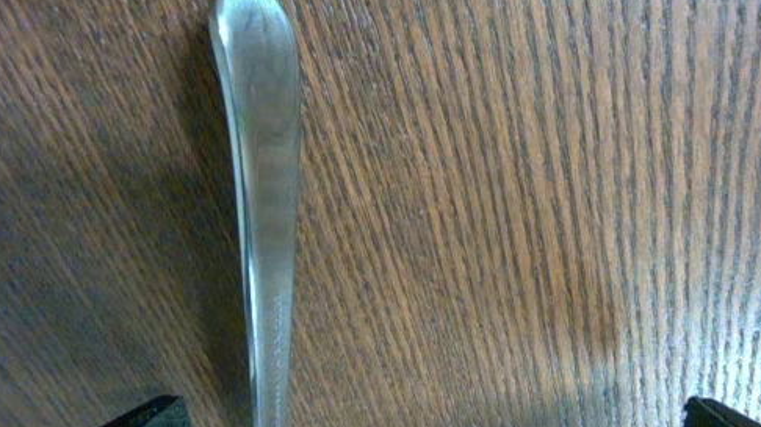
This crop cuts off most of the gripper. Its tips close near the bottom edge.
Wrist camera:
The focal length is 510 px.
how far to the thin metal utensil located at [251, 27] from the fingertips 2.9 inches
